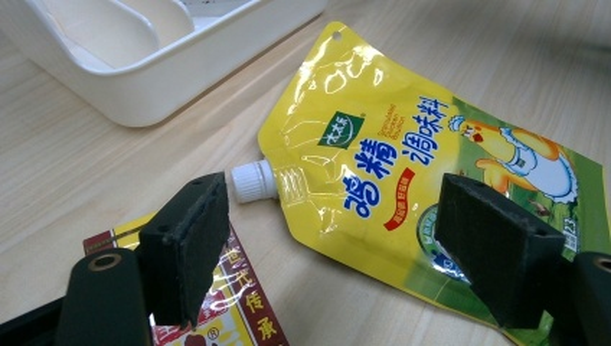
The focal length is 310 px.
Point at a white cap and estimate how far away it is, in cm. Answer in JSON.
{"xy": [252, 180], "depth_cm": 16.3}
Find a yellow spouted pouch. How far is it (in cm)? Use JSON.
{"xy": [404, 159], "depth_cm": 17.8}
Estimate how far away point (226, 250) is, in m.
0.136
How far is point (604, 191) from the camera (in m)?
0.187
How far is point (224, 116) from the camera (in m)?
0.210
